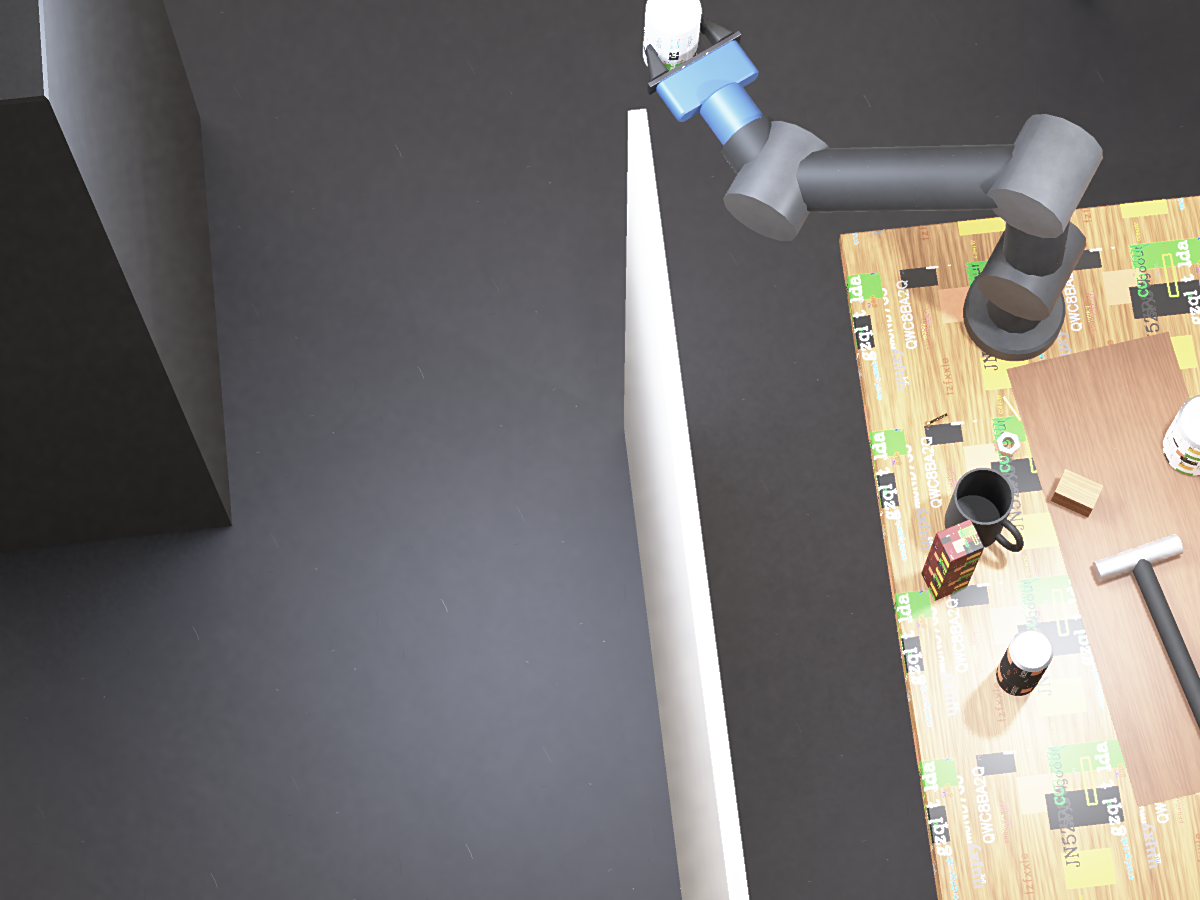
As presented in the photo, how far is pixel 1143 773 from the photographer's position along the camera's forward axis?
357.6cm

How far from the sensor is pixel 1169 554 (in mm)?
3640

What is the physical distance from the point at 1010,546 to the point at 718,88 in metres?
0.677

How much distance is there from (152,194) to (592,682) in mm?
1034

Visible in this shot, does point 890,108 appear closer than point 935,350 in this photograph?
No

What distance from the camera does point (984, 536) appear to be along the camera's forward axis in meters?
3.610

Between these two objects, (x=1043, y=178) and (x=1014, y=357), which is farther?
(x=1014, y=357)

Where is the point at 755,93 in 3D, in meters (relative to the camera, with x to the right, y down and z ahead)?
(0.248, -0.568, 4.652)

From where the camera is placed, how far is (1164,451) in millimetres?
3693

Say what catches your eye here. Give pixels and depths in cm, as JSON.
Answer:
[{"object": "block", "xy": [1076, 493], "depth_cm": 364.7}, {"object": "can", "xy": [1024, 662], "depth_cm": 348.2}]

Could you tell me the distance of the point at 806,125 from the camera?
4635mm

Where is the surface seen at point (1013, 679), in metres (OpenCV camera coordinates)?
(0.501, 0.278, 3.539)

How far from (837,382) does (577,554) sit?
48.6 centimetres

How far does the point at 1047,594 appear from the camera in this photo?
3.647 meters

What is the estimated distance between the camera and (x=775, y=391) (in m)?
4.497

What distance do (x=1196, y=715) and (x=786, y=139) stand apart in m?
0.872

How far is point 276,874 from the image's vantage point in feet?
14.002

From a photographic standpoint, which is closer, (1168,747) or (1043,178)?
(1043,178)
